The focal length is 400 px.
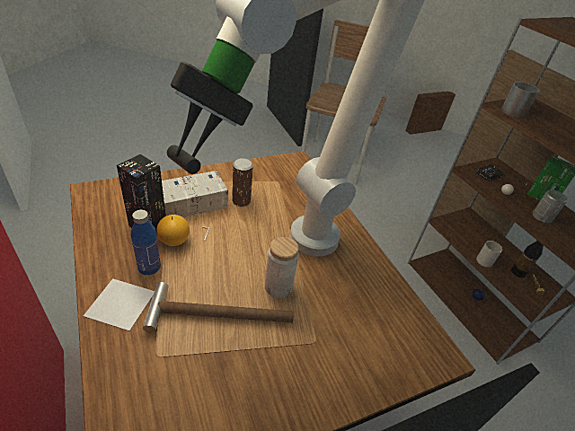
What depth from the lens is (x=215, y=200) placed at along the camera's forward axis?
3.609 ft

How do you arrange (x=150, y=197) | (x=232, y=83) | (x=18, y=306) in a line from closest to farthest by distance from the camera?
(x=232, y=83), (x=150, y=197), (x=18, y=306)

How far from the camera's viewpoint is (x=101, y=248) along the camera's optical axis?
980 millimetres

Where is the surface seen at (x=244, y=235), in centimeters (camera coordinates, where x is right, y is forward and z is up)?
(-11.2, 106.3, -5.3)

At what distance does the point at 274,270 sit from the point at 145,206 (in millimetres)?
351

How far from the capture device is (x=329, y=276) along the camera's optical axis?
0.993 metres

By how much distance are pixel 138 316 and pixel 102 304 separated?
8.4 centimetres

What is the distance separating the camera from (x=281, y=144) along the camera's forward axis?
2.936 metres

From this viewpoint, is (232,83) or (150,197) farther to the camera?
(150,197)

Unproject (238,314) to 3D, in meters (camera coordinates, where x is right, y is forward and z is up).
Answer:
(-0.104, 0.856, -0.210)

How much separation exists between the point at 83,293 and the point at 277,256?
43.4 cm

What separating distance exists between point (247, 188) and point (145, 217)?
33.1cm

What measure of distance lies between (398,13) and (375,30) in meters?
0.047

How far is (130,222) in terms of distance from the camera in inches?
40.24

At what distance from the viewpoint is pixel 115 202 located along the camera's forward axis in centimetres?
110.7

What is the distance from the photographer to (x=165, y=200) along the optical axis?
1.036 meters

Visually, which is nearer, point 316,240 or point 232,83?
point 232,83

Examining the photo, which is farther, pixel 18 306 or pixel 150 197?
pixel 18 306

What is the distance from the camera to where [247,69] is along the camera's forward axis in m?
0.683

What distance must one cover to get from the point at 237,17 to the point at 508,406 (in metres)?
1.763

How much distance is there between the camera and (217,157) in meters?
2.720

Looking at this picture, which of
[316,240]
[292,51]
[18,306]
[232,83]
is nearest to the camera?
[232,83]

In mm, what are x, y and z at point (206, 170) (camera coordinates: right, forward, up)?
(-254, 1262, 142)
